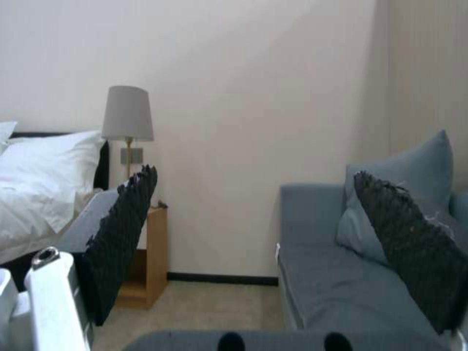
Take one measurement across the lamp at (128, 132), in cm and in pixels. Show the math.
Real size ≈ 29.8 cm
Opposite edges: (102, 132), (152, 132)
Size in pixels = 152 − 102 = 50 px
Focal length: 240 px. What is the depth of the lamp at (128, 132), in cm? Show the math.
Distance from the camera = focal length × real size / size in pixels = 240 × 29.8 / 50 = 143.0 cm
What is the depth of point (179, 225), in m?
1.783
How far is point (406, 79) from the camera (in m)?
1.470
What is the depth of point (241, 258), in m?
1.758
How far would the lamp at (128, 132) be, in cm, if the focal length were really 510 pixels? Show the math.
Distance from the camera = focal length × real size / size in pixels = 510 × 29.8 / 50 = 304.0 cm
